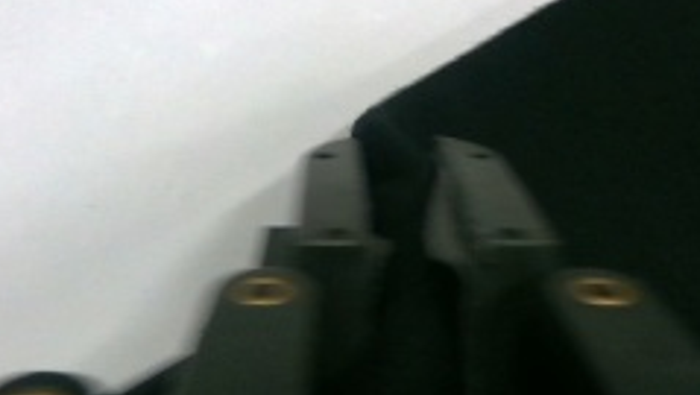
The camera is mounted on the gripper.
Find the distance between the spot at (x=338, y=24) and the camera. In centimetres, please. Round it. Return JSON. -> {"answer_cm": 14}
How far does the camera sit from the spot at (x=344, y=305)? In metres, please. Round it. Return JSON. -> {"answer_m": 0.08}
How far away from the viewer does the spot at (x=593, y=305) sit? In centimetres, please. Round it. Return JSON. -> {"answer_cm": 7}
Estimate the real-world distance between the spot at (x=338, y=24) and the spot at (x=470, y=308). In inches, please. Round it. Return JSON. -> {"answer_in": 3}
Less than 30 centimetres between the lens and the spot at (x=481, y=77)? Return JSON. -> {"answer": true}
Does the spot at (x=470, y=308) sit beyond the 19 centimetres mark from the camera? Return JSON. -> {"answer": false}
